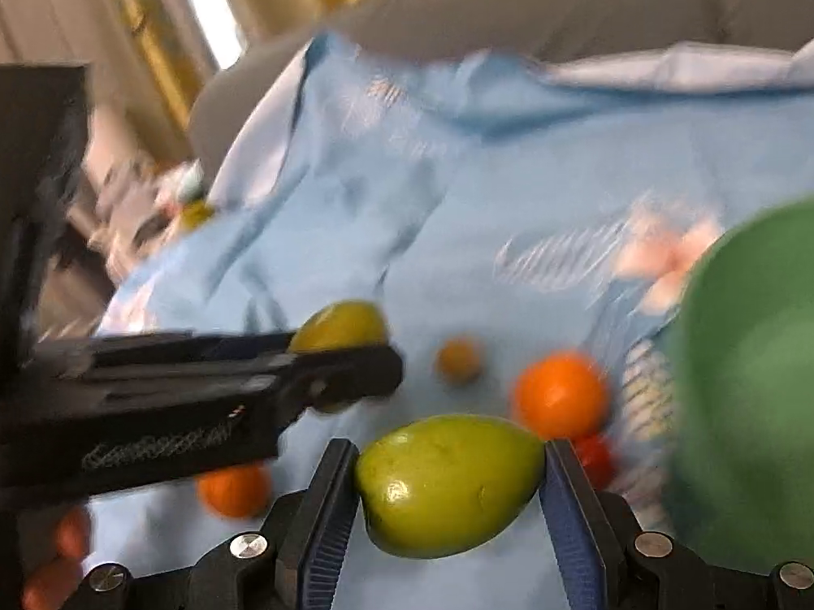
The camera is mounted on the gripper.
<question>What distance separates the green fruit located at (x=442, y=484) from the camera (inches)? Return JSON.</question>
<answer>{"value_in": 4.1}</answer>
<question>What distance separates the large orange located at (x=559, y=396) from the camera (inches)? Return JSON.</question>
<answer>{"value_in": 8.5}</answer>
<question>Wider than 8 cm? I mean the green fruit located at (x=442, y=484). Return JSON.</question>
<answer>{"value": false}</answer>
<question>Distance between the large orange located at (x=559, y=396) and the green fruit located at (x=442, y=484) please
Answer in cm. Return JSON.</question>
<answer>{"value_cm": 12.3}</answer>
